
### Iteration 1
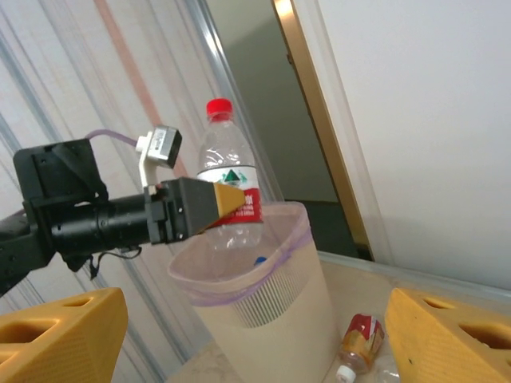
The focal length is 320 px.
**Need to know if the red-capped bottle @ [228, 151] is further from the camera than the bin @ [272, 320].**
no

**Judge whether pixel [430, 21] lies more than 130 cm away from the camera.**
no

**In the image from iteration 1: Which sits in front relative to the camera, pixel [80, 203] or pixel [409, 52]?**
Pixel [80, 203] is closer to the camera.


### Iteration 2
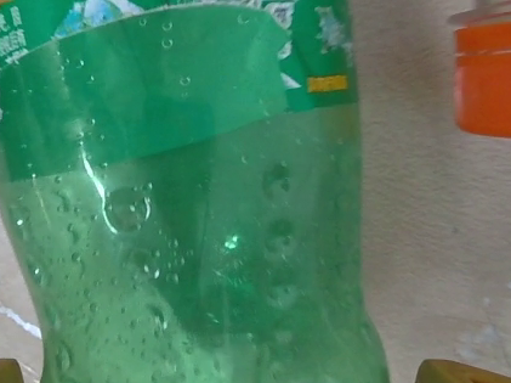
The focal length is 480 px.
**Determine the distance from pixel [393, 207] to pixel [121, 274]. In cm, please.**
roughly 7.5 cm

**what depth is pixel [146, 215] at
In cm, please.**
Looks like 6.2 cm.


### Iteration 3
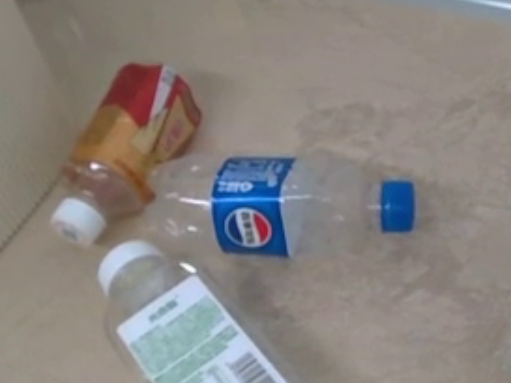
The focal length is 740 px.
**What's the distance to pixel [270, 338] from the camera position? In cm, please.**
That's 41.9 cm.

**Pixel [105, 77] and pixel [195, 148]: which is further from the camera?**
pixel [105, 77]

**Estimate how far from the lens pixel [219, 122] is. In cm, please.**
Around 55.4 cm.

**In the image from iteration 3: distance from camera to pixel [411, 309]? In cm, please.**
40.9 cm from the camera.

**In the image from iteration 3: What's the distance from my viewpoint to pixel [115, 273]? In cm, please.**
Estimated at 42.8 cm.

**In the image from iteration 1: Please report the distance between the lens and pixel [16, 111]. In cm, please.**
Estimated at 62.6 cm.

